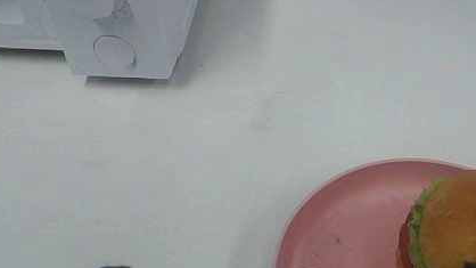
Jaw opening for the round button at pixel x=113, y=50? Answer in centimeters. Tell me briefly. The width of the round button at pixel x=113, y=50 is 3.6 centimetres.
